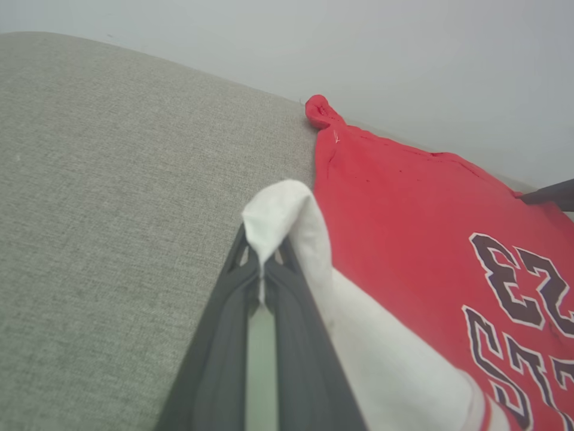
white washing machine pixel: no white washing machine in this image
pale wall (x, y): (310, 48)
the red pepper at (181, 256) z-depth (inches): not found
